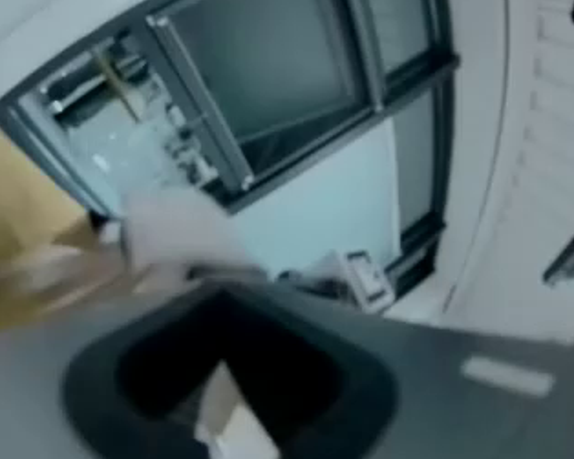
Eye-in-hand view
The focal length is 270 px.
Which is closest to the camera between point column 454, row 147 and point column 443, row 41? point column 443, row 41
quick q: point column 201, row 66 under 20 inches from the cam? no
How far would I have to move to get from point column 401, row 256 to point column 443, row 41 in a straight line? 67.6 inches
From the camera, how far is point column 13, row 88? 19.9 inches
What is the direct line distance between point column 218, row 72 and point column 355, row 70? 26.1 inches
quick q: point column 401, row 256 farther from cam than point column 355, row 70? yes
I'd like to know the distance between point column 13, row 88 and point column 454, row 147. 97.3 inches
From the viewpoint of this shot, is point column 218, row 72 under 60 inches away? yes
